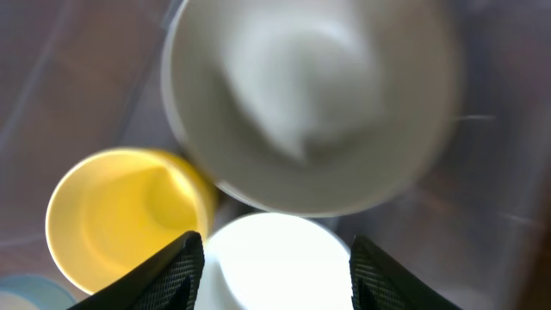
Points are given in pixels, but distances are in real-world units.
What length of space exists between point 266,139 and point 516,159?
9.39 inches

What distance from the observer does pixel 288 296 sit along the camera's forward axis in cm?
24.3

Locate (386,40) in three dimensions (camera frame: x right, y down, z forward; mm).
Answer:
(76, -75, 185)

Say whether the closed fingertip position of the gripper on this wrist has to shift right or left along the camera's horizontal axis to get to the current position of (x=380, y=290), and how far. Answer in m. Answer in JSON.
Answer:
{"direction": "right", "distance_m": 0.027}

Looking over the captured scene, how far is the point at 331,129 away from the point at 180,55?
12.6 centimetres

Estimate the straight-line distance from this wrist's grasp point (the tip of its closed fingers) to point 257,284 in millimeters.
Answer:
170

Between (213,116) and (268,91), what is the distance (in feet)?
0.190

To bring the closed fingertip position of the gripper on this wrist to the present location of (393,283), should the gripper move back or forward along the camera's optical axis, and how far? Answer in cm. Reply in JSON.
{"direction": "back", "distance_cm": 3.3}

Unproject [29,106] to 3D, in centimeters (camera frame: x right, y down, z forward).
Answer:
(-22.4, -4.4, 25.5)

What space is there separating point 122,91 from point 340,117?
19.8 centimetres

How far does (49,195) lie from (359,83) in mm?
288

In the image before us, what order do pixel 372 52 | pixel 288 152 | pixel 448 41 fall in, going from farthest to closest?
1. pixel 288 152
2. pixel 372 52
3. pixel 448 41

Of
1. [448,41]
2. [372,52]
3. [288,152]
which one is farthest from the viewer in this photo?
[288,152]

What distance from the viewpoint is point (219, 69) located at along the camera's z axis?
0.694 feet

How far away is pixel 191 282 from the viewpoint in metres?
0.086

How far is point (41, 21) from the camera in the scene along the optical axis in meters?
0.259

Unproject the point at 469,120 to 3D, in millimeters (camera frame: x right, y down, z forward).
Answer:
(186, -31, 262)

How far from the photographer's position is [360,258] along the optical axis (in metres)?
0.085

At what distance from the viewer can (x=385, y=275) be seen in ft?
0.217

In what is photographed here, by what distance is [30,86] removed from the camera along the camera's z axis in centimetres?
25.6

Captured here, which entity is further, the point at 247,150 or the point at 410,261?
the point at 410,261

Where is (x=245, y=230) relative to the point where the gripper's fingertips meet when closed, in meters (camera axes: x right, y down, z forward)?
(-0.019, 0.020, 0.106)

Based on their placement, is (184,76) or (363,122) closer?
(184,76)

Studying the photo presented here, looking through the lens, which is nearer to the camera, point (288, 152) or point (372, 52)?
point (372, 52)

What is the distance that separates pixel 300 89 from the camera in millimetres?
232

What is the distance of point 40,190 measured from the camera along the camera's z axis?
9.89 inches

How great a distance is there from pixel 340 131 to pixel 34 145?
0.275m
